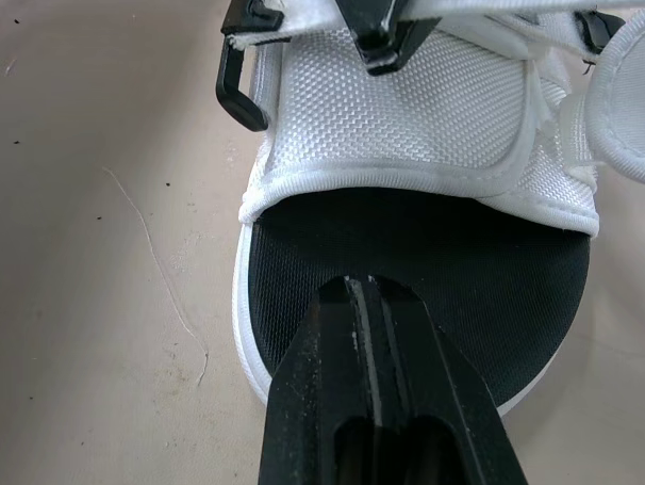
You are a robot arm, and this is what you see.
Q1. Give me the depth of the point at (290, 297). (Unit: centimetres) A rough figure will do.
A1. 11cm

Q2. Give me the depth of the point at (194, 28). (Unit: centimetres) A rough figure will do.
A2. 18cm

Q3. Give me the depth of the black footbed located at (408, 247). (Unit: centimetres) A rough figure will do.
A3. 11cm

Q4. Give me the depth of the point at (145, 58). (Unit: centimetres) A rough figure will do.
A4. 16cm

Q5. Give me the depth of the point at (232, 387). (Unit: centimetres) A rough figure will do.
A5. 10cm

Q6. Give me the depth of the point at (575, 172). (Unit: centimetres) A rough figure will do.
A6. 11cm

